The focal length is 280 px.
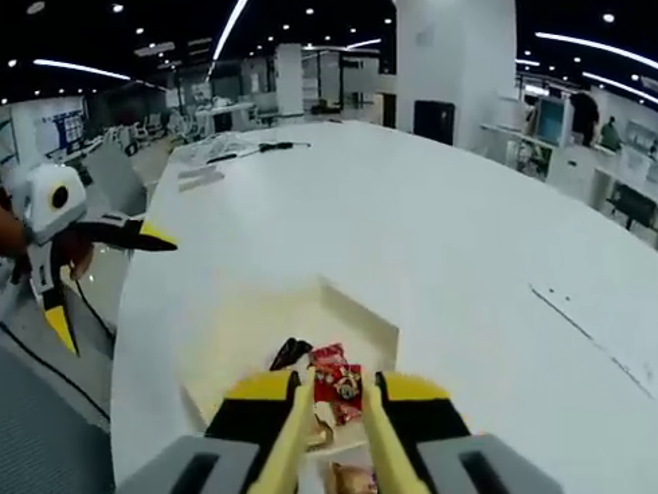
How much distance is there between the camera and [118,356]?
10.47 inches

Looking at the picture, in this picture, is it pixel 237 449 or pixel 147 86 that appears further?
pixel 147 86

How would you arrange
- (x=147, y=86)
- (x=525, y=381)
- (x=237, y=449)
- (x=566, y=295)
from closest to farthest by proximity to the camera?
(x=237, y=449)
(x=525, y=381)
(x=566, y=295)
(x=147, y=86)

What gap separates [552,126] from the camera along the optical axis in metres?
1.557

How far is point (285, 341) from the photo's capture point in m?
0.295

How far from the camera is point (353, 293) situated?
14.44 inches

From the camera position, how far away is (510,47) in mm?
2130

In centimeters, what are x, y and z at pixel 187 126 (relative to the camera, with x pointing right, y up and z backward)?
(-302.3, 254.3, -507.8)

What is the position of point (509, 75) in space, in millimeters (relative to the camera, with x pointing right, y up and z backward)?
(2049, 1988, -2310)

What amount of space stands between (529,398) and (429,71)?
10.294ft

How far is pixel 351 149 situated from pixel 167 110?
6.301m

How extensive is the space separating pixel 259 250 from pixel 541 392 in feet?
1.479

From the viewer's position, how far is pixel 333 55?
538.8cm

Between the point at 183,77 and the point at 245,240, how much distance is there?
22.387ft

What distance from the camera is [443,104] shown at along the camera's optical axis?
231.5 cm

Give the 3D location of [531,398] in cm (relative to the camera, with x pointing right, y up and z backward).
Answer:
(20.8, -15.8, -20.6)

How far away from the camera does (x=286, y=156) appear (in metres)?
0.981

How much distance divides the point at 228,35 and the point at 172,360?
647.8cm

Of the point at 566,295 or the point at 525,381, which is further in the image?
the point at 566,295

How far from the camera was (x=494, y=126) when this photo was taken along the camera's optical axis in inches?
82.25

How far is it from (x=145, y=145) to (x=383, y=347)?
6.989 meters

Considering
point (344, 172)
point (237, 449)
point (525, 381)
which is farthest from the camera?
point (344, 172)

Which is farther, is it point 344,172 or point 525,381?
point 344,172
